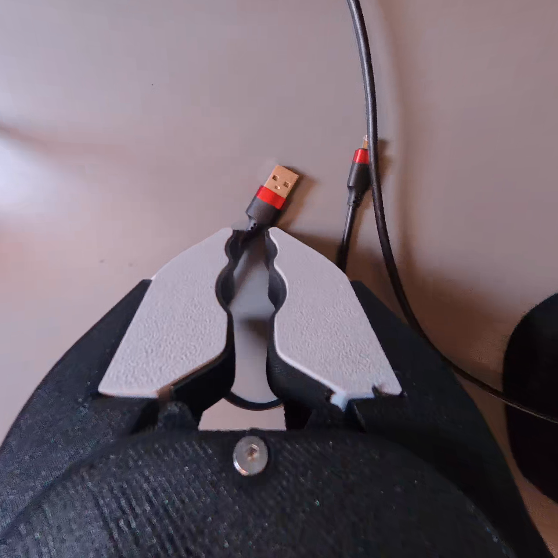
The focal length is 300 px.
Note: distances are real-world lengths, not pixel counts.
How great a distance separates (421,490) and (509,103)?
171 millimetres

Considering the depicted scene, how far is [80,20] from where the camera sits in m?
0.114

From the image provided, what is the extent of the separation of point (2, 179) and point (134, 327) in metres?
0.122

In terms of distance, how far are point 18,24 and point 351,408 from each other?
0.196m

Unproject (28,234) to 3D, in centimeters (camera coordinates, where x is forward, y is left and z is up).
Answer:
(13.3, 12.3, 2.2)

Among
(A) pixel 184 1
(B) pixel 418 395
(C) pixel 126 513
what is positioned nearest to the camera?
(C) pixel 126 513

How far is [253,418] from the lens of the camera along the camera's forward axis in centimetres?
16.8

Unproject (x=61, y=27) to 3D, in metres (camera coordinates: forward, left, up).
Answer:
(0.114, 0.097, 0.112)

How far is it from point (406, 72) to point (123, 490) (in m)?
0.176

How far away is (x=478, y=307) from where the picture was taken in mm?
166

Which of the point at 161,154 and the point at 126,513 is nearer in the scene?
the point at 126,513

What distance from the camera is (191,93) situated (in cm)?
12.6

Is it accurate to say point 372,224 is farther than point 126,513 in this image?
Yes

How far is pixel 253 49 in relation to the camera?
125mm

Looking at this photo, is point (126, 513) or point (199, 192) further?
point (199, 192)

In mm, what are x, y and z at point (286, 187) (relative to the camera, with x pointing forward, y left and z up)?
(138, -3, 44)

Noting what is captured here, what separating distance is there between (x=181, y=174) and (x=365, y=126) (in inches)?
3.56

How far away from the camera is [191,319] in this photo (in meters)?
0.080

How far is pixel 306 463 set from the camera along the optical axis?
0.172 ft

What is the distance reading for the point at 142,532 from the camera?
0.043 m

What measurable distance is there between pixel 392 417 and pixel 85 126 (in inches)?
6.37

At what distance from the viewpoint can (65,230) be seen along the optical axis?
13.4 centimetres

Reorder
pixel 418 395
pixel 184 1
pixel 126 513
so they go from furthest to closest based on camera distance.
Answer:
pixel 184 1
pixel 418 395
pixel 126 513
